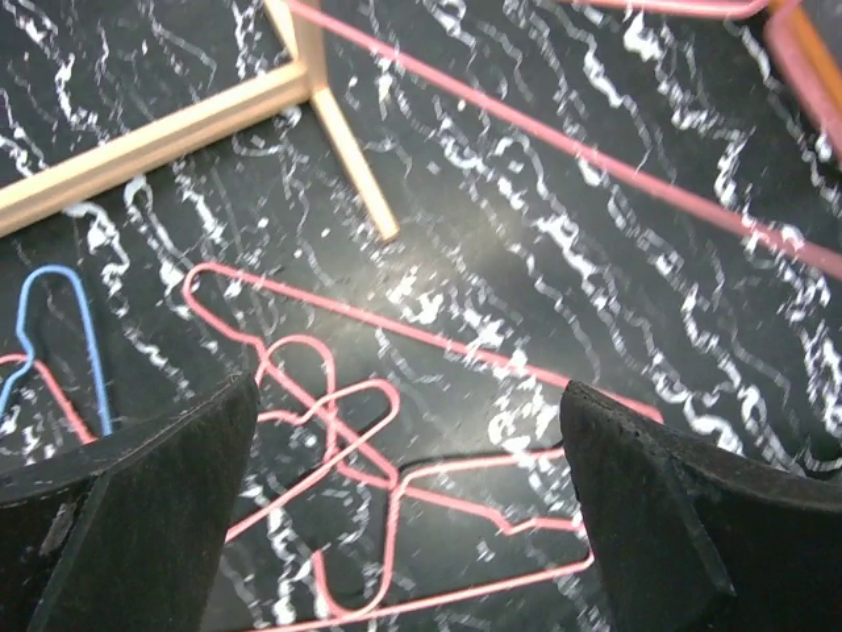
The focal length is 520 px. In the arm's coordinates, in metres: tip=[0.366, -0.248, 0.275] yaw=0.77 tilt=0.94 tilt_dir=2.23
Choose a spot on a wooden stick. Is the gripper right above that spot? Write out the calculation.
Wooden stick: at (188, 131)
Going straight down, the gripper lands at: (362, 364)
Gap right in the image ≈ -0.126 m
Gap up in the image ≈ 0.167 m
Image right, in the arm's axes = (cos(yaw), sin(yaw)) = (cos(0.77), sin(0.77)) = (0.718, 0.696)
Image up, in the arm's axes = (-sin(yaw), cos(yaw)) = (-0.696, 0.718)
Move = gap right * image right + gap up * image up = -0.126 * (0.718, 0.696) + 0.167 * (-0.696, 0.718) = (-0.207, 0.032) m
Target = tip + move = (0.366, -0.248) + (-0.207, 0.032) = (0.159, -0.216) m
Length of the move = sqrt((-0.207)^2 + 0.032^2) = 0.209 m
Lined up (within 0.02 m)? 0.209 >= 0.02, so no
